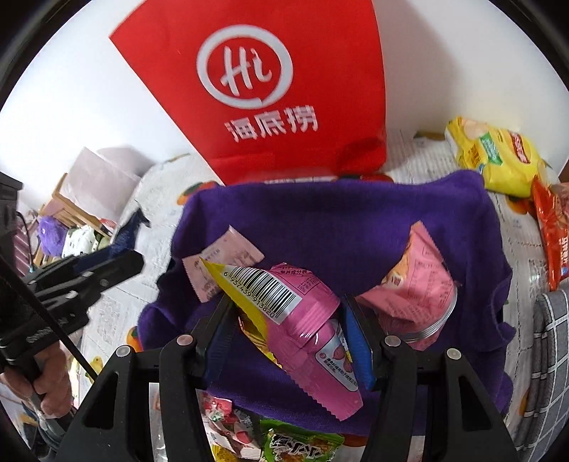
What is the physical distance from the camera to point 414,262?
0.442 feet

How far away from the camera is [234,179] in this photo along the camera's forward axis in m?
0.291

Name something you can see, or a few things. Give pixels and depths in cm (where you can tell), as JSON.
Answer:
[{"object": "pink packet", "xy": [302, 320], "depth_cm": 9.5}, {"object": "yellow packet", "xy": [498, 159]}]

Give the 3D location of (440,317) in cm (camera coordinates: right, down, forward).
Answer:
(9.7, 4.8, 11.0)

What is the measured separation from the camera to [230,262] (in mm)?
215

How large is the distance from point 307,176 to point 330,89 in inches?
4.78

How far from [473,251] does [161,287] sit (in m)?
0.308

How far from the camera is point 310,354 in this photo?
9.2cm

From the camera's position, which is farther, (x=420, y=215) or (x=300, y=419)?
(x=420, y=215)

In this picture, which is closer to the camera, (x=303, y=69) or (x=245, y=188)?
(x=303, y=69)

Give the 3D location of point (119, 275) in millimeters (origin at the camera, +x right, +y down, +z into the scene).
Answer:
(-119, 24, 119)

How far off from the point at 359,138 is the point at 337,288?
0.473ft

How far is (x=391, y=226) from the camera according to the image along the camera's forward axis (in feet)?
0.641

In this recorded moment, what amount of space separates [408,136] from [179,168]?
409 mm

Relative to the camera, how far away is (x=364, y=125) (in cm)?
17.5

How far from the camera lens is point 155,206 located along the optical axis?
34.4 centimetres

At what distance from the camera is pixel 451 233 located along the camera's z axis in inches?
6.76

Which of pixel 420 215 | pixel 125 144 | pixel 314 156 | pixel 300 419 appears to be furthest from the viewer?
pixel 125 144
